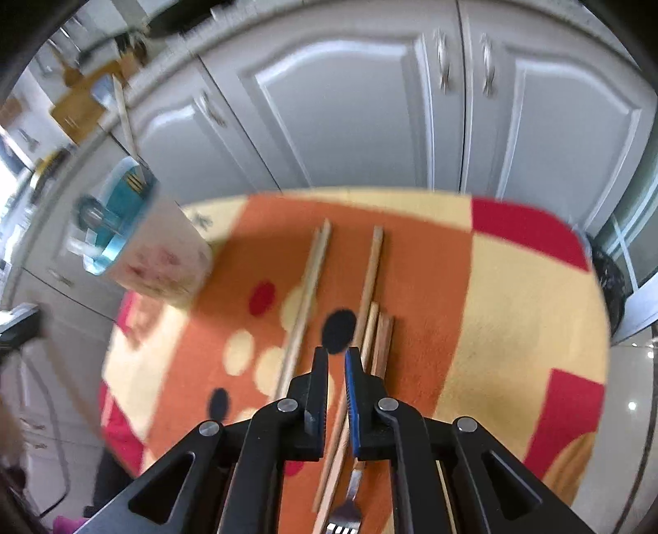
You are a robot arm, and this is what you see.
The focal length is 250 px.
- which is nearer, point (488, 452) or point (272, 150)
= point (488, 452)
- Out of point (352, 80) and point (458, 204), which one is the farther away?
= point (352, 80)
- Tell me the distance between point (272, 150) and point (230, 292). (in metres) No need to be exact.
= 0.41
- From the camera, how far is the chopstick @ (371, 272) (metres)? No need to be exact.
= 0.20
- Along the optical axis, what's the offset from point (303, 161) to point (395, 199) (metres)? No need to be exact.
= -0.29
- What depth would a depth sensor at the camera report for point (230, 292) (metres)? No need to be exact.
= 0.25
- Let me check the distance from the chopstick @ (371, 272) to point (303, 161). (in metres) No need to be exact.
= 0.43
